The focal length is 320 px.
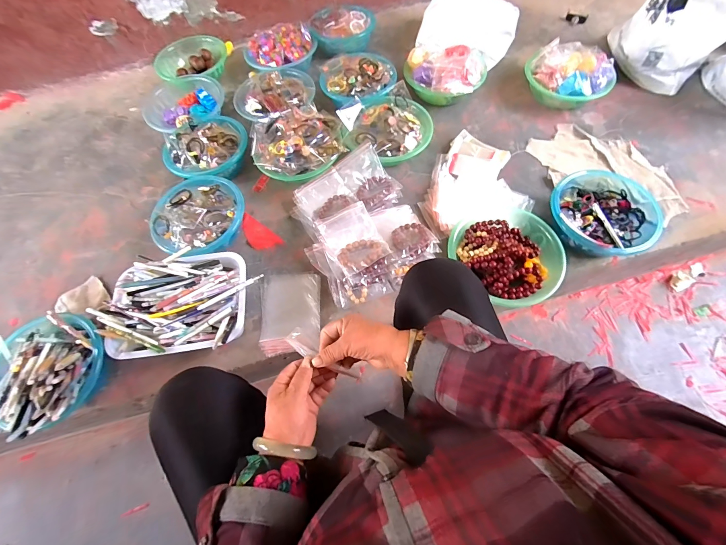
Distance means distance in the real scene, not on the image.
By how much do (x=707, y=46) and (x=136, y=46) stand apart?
182.4 cm

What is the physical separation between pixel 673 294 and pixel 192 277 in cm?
124.0

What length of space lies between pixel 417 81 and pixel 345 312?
2.339 feet

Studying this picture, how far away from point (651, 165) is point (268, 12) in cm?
131.2

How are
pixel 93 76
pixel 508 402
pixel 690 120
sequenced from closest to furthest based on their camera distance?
1. pixel 508 402
2. pixel 690 120
3. pixel 93 76

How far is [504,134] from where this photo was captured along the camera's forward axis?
93.3 cm

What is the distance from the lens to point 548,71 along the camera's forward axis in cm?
92.0

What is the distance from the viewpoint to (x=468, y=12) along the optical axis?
111.7cm

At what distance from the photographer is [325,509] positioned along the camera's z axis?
307 mm

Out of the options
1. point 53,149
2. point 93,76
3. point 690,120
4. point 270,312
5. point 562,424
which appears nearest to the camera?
point 562,424

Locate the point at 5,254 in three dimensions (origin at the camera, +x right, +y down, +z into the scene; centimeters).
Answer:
(-94.9, -4.8, 85.4)

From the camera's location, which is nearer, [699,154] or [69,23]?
[699,154]

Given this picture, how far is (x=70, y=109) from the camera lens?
1132 mm

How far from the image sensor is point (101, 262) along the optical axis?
2.690 feet

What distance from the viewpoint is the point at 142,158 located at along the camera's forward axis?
3.195 feet

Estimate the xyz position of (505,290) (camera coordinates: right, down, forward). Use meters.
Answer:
(0.303, 0.038, 0.674)

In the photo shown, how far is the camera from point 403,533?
7.99 inches

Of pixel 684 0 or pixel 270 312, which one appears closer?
pixel 270 312

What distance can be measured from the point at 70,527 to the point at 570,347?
1.299 metres

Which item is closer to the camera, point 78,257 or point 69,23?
point 78,257

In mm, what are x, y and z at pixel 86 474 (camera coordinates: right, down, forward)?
(-682, 500, 792)

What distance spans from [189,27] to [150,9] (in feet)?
0.373

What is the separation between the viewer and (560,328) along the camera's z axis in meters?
0.866
